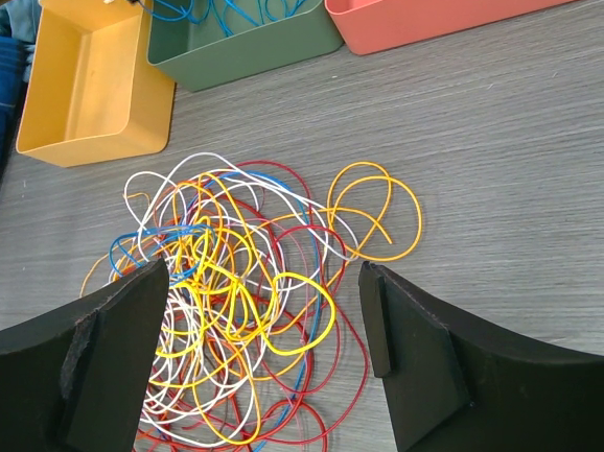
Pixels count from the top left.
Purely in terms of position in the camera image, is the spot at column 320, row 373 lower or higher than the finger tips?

lower

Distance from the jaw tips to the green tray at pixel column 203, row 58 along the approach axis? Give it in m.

around 0.272 meters

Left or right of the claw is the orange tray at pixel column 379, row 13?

right

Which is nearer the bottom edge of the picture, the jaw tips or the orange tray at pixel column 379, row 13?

the jaw tips

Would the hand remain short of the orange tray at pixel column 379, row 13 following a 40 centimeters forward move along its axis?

no

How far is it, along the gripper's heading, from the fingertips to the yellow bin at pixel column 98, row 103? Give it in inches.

around 14.1 inches

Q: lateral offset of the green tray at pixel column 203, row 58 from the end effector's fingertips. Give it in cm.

left: 6.0 centimeters

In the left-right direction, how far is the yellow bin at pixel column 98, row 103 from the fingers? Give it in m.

left: 0.213 meters

